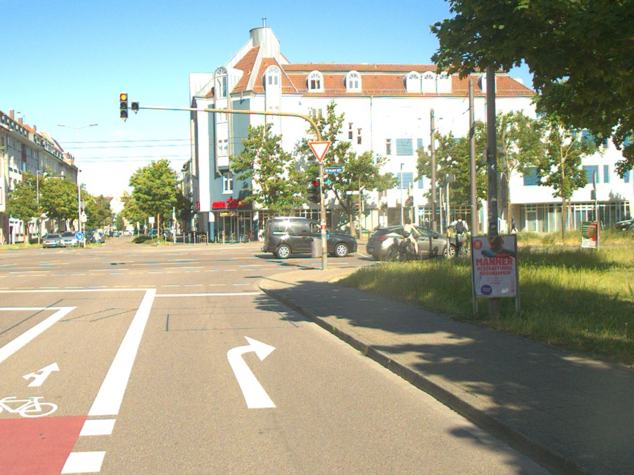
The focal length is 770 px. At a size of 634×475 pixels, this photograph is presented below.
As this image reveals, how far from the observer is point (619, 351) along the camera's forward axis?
8.41 metres

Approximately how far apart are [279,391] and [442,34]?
13.7 feet

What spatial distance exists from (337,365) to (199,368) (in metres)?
1.60

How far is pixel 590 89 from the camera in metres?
10.3

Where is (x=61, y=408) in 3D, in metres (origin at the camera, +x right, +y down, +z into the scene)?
(-2.27, 1.45, 6.79)

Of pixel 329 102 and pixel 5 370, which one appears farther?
pixel 329 102

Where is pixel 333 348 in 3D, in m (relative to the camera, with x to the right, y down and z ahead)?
(0.21, 1.40, 10.24)

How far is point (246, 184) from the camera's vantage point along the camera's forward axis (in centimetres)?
7473

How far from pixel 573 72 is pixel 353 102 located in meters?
71.2

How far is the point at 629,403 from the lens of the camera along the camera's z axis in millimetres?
6196

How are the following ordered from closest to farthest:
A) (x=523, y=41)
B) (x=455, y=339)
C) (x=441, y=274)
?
(x=523, y=41)
(x=455, y=339)
(x=441, y=274)

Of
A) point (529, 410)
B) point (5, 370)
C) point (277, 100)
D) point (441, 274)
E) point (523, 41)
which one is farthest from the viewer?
point (277, 100)

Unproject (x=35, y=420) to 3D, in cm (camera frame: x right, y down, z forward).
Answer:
(-235, 146, 637)

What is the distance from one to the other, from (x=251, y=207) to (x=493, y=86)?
6352 cm

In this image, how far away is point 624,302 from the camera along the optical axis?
1323cm

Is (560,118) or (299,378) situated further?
(560,118)

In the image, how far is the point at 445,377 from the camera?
752 cm

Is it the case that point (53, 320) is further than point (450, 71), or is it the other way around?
point (53, 320)

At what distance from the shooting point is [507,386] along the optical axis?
7.05 meters

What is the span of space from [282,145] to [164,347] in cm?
6603

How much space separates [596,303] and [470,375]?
19.9 feet

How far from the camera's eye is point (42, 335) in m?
11.8

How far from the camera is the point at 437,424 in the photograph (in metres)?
6.24
